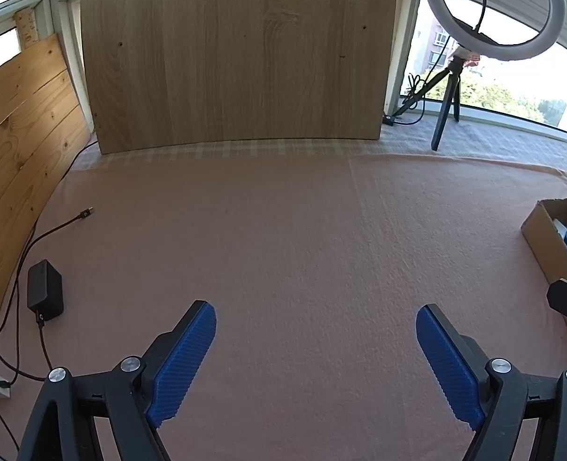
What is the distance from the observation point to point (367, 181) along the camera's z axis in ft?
1.386

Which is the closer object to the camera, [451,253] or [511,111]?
[451,253]

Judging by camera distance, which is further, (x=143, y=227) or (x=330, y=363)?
(x=143, y=227)

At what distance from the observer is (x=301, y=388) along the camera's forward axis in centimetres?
24.2

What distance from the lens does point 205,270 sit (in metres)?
0.327

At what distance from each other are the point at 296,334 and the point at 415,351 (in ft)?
0.409

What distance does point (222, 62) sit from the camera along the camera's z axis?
406 millimetres

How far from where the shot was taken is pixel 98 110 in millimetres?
434

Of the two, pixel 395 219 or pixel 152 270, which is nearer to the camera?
pixel 152 270

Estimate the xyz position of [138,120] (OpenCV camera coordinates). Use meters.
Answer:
(-0.272, -0.198, 0.457)

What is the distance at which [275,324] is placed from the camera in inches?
11.20

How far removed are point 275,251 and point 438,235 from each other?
0.221 m

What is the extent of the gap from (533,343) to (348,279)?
26.2 centimetres

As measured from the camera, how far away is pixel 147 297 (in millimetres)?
302

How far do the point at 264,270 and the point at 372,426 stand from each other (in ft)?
0.667

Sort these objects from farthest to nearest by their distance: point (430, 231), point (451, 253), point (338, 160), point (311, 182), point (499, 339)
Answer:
point (338, 160) → point (311, 182) → point (430, 231) → point (451, 253) → point (499, 339)

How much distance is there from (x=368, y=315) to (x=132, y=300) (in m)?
0.267

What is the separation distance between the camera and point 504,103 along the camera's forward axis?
1.903 ft

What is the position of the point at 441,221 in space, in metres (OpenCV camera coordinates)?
(0.225, -0.013, 0.370)

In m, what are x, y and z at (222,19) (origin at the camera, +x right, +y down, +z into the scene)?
(-0.107, -0.328, 0.360)

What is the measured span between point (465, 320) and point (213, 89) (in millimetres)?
500

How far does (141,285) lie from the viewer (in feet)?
1.026

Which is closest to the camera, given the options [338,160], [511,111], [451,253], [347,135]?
[451,253]
